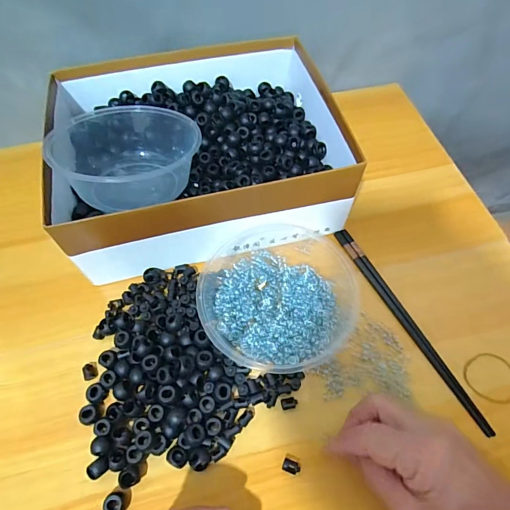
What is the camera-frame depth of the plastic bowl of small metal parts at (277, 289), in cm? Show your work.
Edge pixels: (196, 298), (359, 298)
True size parallel to the image plane ≈ 16.1 cm
Apparent size = 359 − 196 = 163 px
Focal length ≈ 370 px
Depth = focal length × true size ÷ apparent size = 370 × 16.1 ÷ 163 = 36.5 cm
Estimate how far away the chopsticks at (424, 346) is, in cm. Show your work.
Edge pixels: (339, 231), (492, 437)
True size parallel to the image plane ≈ 25.9 cm
Apparent size = √((492 − 339)² + (437 − 231)²) = 257 px
Depth = focal length × true size ÷ apparent size = 370 × 25.9 ÷ 257 = 37.3 cm
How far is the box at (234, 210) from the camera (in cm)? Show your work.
Edge pixels: (41, 222), (361, 149)
True size parallel to the image plane ≈ 37.7 cm
Apparent size = √((361 − 41)² + (222 − 149)²) = 328 px
Depth = focal length × true size ÷ apparent size = 370 × 37.7 ÷ 328 = 42.5 cm
